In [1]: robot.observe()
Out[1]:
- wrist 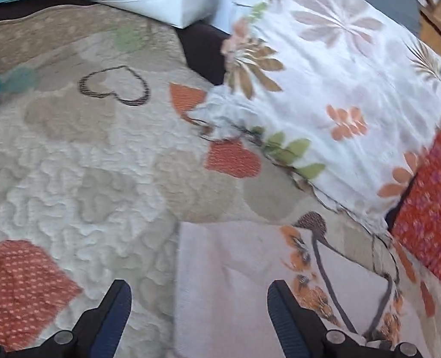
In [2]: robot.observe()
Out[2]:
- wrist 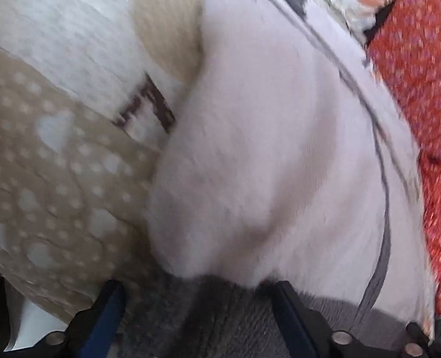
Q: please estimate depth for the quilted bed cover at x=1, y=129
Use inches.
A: Approximately 2.8 in.
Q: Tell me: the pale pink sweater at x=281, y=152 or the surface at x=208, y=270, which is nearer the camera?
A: The surface at x=208, y=270.
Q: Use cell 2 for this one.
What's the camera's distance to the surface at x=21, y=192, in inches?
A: Approximately 3.1 in.
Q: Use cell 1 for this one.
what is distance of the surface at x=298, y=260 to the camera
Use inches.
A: Approximately 12.3 in.
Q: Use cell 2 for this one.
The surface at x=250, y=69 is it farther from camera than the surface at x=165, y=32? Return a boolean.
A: True
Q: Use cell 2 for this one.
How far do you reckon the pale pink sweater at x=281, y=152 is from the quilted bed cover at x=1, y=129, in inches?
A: Approximately 5.0 in.
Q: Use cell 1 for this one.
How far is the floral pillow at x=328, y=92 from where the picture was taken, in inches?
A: Approximately 15.4 in.
